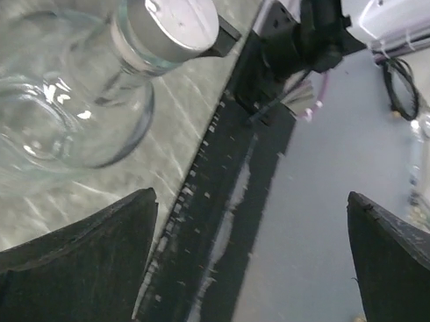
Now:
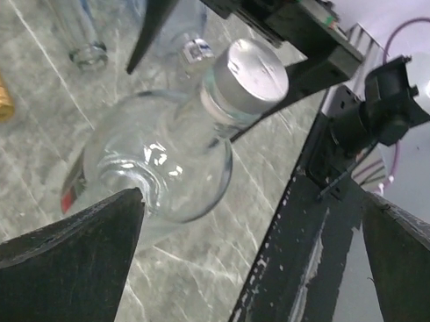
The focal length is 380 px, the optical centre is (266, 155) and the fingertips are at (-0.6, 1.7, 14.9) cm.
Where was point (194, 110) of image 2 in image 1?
[105, 46]
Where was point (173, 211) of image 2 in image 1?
[86, 154]
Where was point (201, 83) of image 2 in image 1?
[112, 18]
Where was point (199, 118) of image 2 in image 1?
[112, 56]
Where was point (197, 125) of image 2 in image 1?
[110, 65]
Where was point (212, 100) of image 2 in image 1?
[126, 41]
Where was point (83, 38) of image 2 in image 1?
out of view
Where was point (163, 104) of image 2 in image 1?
[68, 29]
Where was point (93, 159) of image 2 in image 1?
out of view
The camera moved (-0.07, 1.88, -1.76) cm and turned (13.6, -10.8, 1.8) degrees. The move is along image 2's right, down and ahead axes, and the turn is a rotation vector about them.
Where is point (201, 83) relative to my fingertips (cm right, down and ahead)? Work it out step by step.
Match in image 1: (112, 18)
Lens distortion: small
Corrected for the turn = (112, 18) rotated by (-13.6, 10.8, -1.8) degrees = (194, 122)
Parallax in y = 122 - 83 = 39 px
Pixels from centre = 122 - 155 = -33 px
Depth = (focal length × move down - pixels from centre × move ahead) / parallax = (380 × 1.88 - (-33) × (-1.76)) / 39 = (714.4 - 58.08) / 39 = 656.32 / 39 = 16.8 cm
Right of the camera = (x - centre x) × depth / focal length = (201 - 266) × 16.8 / 380 = -2.9 cm
Down from the camera = (y - centre y) × depth / focal length = (83 - 155) × 16.8 / 380 = -3.2 cm
Offset = (right, down, depth) - fingertips = (-2.9, -3.2, 16.8) - (-0.6, 1.7, 14.9) = (-2.3, -4.9, 1.9) cm
Is that point where the fingertips would close? no
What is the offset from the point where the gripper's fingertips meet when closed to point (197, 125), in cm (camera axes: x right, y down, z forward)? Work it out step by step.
Match in image 1: (110, 65)
Lens distortion: small
Corrected for the turn = (110, 65) rotated by (-13.6, 10.8, -1.8) degrees = (190, 163)
Parallax in y = 163 - 125 = 38 px
Pixels from centre = 163 - 155 = 8 px
Depth = (focal length × move down - pixels from centre × move ahead) / parallax = (380 × 1.88 - 8 × (-1.76)) / 38 = (714.4 - (-14.08)) / 38 = 728.48 / 38 = 19.2 cm
Right of the camera = (x - centre x) × depth / focal length = (197 - 266) × 19.2 / 380 = -3.5 cm
Down from the camera = (y - centre y) × depth / focal length = (125 - 155) × 19.2 / 380 = -1.5 cm
Offset = (right, down, depth) - fingertips = (-3.5, -1.5, 19.2) - (-0.6, 1.7, 14.9) = (-2.9, -3.2, 4.3) cm
Is that point where the fingertips would close? no
